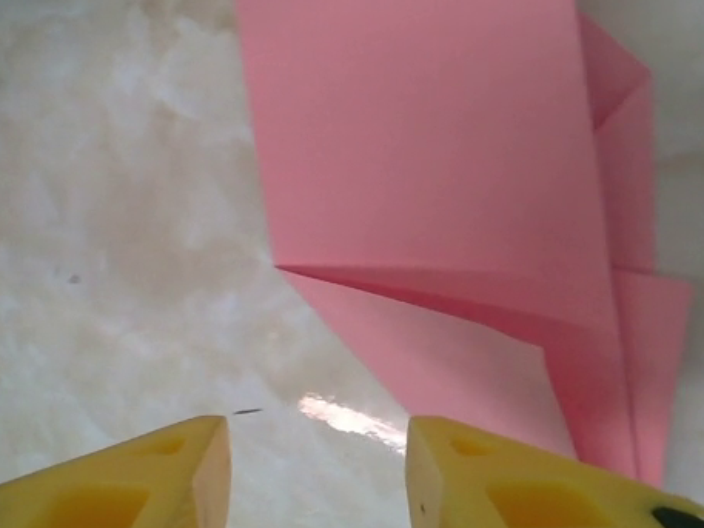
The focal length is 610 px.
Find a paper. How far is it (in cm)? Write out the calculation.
Position in the image: (424, 102)
Edges: (265, 209), (652, 138)
Size in pixels = √((652 − 265)² + (209 − 138)²) = 393 px
Real size ≈ 10.2 cm
Depth = focal length × real size ÷ size in pixels = 610 × 10.2 ÷ 393 = 15.8 cm
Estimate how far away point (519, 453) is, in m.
0.08
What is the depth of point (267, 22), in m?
0.18
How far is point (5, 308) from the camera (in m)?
0.24
